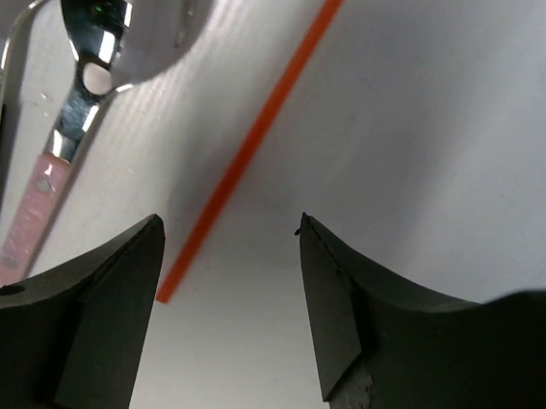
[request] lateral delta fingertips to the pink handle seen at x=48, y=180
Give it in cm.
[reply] left: 7.1 cm
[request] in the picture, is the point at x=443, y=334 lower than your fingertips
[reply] yes
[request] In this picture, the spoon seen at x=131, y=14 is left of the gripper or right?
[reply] left
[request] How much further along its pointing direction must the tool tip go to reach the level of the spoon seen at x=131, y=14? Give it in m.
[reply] around 0.023 m
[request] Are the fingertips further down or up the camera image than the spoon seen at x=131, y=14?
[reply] down
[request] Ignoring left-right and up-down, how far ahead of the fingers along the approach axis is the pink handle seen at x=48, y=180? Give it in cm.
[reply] around 1.0 cm
